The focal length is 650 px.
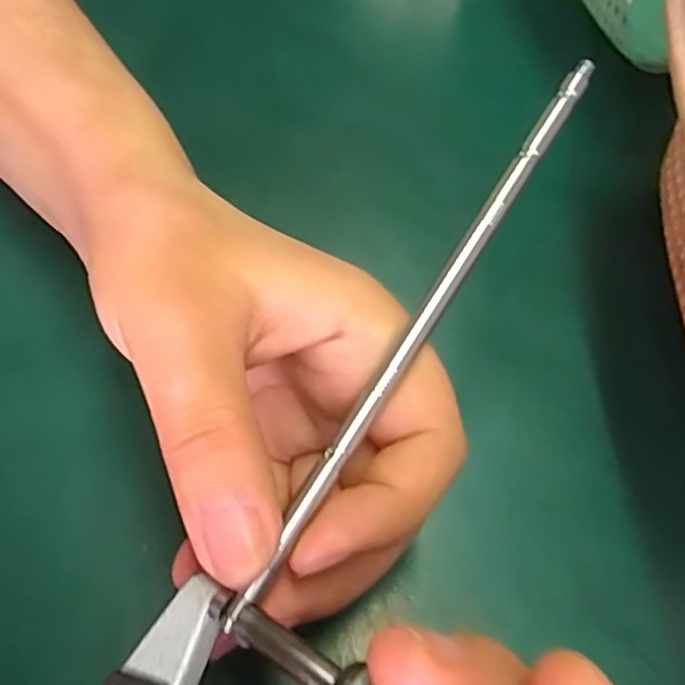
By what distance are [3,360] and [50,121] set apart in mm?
78

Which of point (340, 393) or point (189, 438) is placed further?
point (340, 393)

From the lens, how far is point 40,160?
0.191 m

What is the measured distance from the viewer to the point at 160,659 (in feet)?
0.424

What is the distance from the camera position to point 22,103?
192 mm

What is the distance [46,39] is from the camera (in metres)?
0.202

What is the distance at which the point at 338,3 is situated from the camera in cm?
60.1

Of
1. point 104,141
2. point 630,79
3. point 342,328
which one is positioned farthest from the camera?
point 630,79

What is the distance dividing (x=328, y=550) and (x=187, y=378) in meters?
0.043

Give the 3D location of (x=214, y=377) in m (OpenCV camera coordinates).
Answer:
(-0.025, 0.007, 0.130)

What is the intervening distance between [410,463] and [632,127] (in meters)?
0.218

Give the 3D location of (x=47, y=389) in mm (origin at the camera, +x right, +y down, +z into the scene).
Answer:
(-94, 15, 207)

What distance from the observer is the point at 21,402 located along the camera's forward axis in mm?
204

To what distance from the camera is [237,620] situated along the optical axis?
124mm

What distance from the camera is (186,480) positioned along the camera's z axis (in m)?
0.127

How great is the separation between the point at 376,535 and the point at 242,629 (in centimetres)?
3.1

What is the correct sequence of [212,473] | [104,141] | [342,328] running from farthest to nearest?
1. [104,141]
2. [342,328]
3. [212,473]

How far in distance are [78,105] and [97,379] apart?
8.3 centimetres

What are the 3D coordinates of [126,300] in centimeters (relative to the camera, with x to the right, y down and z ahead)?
(-4.5, -0.9, 13.5)

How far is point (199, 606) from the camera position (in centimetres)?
12.6

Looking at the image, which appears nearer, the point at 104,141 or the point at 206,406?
the point at 206,406

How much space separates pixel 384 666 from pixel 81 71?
18.3 centimetres
